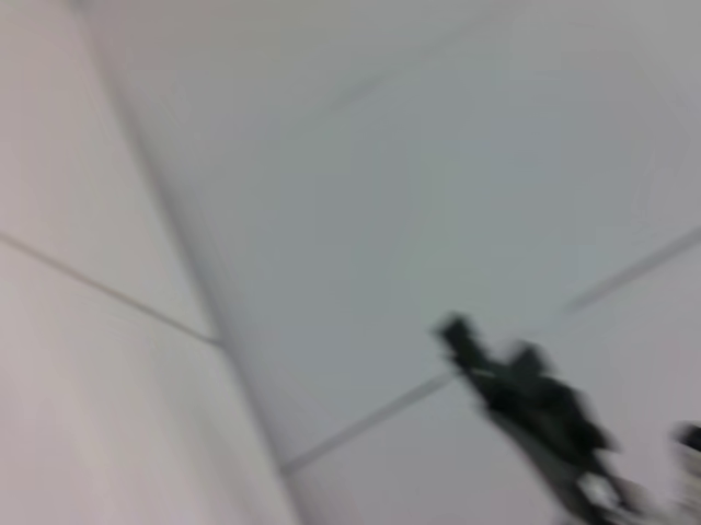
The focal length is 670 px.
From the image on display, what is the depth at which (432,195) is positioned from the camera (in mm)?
752

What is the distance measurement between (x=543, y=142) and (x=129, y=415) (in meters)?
0.523

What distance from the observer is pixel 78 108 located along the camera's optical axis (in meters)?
0.739

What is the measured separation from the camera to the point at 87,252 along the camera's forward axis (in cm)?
55.1

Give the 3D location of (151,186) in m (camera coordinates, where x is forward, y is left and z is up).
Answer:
(0.815, 0.232, 0.097)

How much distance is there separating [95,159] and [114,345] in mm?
278

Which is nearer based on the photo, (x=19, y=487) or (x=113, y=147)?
(x=19, y=487)

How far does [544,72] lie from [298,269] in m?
0.360

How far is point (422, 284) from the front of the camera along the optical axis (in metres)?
0.724

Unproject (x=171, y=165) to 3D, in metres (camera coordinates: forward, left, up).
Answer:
(0.817, 0.209, 0.123)

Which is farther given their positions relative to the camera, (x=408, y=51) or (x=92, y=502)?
(x=408, y=51)

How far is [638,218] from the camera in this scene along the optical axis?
0.705 meters

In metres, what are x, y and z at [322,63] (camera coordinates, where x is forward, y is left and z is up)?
(0.821, 0.025, 0.248)

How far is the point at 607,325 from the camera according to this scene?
680mm

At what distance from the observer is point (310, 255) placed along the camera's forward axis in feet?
2.479

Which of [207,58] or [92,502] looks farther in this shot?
[207,58]

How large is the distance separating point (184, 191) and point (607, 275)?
486mm

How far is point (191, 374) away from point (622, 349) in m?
0.424

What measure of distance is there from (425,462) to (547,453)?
0.817 ft

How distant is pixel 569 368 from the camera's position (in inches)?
26.57

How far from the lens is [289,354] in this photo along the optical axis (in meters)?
0.728
